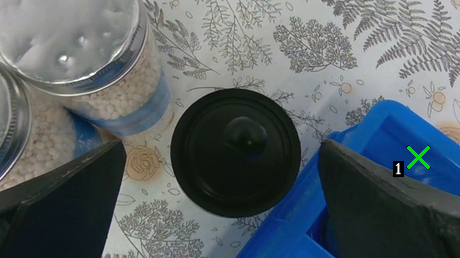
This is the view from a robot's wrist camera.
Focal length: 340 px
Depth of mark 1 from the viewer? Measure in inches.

8.1

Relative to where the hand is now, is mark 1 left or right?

right

